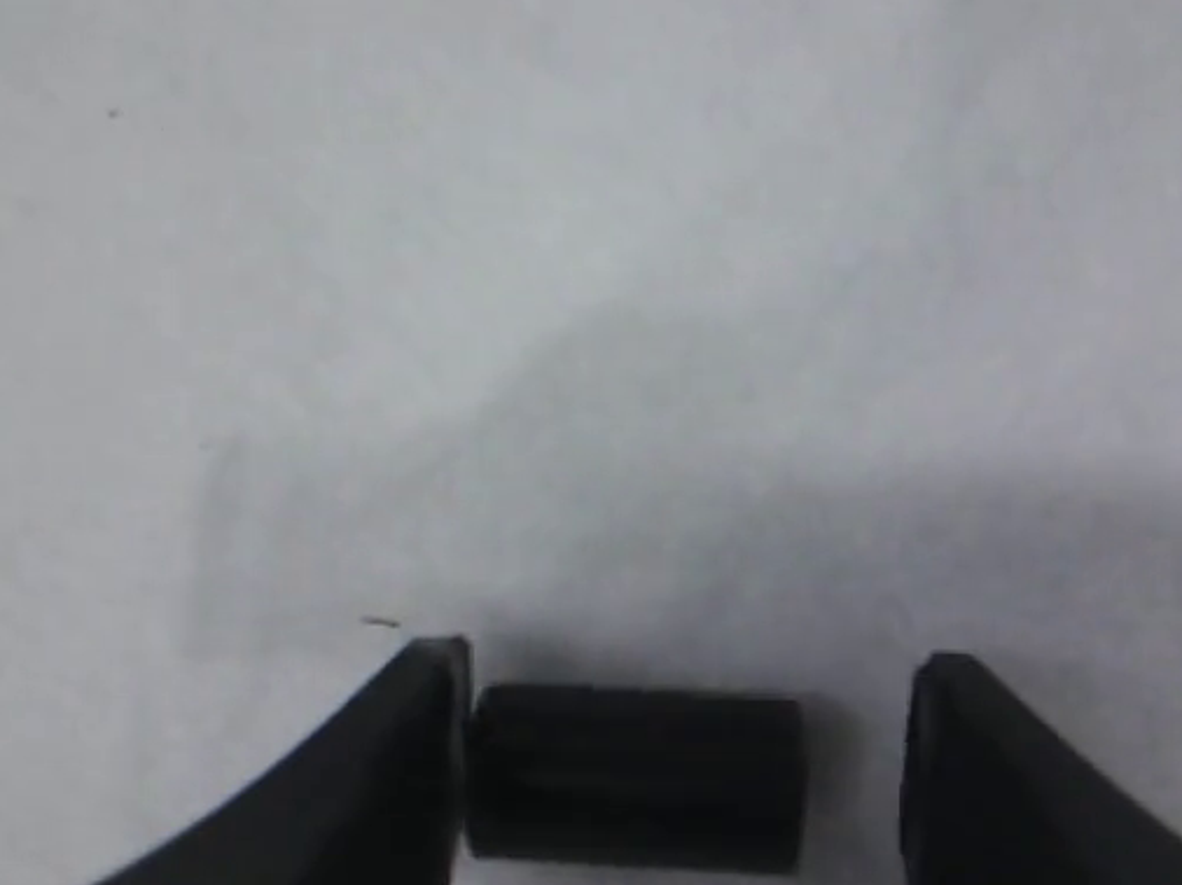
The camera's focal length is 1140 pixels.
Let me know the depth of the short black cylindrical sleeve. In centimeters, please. 11cm
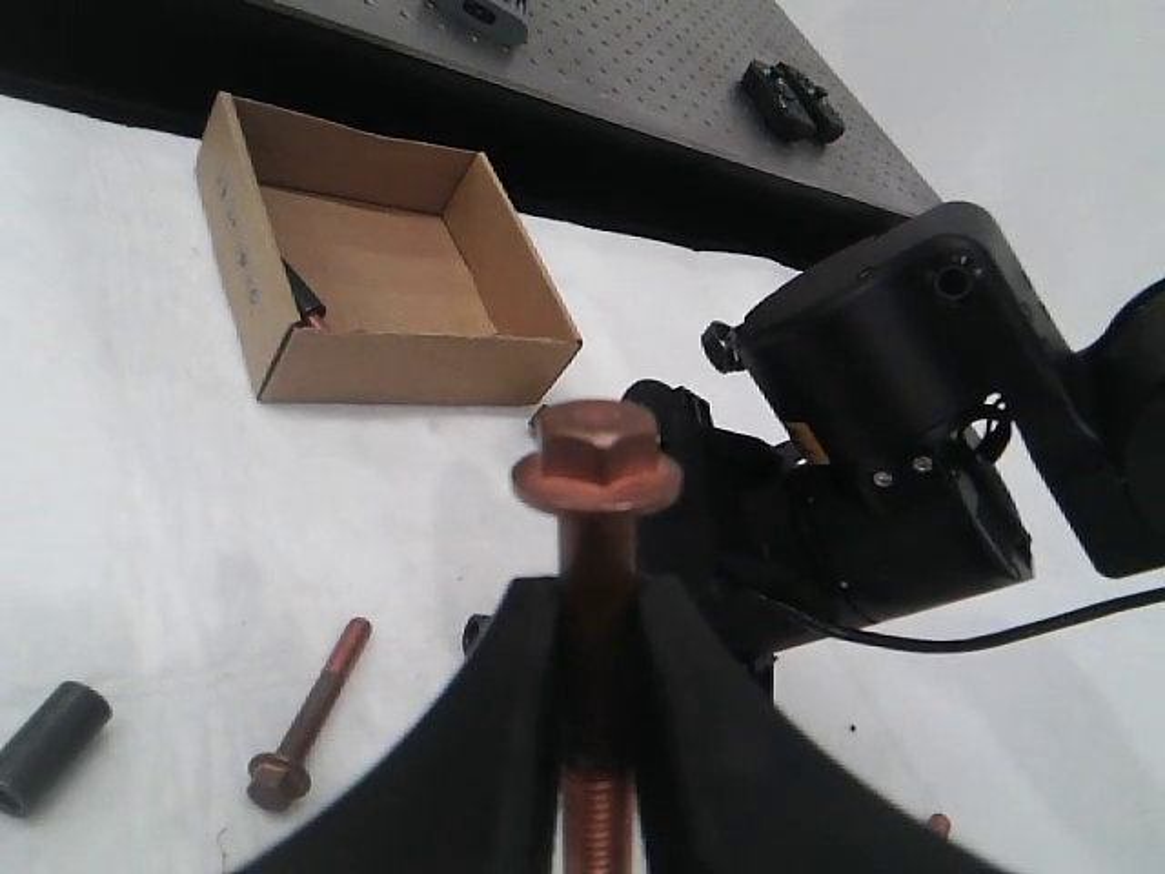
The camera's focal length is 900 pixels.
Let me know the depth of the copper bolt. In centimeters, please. 10cm
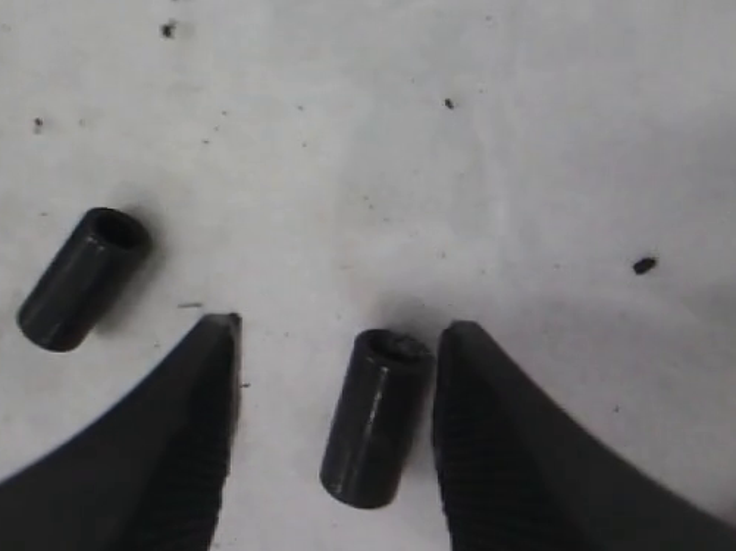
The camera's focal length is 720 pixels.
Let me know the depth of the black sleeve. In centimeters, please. 15cm
